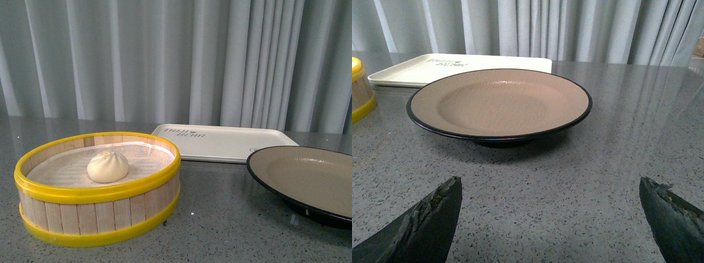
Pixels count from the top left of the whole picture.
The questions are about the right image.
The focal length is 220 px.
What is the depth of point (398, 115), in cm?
33.4
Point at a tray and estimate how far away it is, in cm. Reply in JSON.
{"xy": [457, 66], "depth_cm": 58.4}
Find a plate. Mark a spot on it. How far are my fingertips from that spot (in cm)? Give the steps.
Where the fingertips would meet: at (545, 183), depth ~ 10.0 cm
Plate: at (499, 104), depth ~ 32.0 cm
Ahead = object depth - fingertip depth = 32.0 - 10.0 = 22.0 cm
Right of the fingertips ~ -5.0 cm
Down from the fingertips ~ -6.5 cm
Distance = sqrt(ahead**2 + right**2 + down**2) = sqrt(22.0**2 + (-5.0)**2 + (-6.5)**2) = 23.5 cm
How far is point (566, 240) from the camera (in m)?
0.157
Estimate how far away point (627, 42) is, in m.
0.630
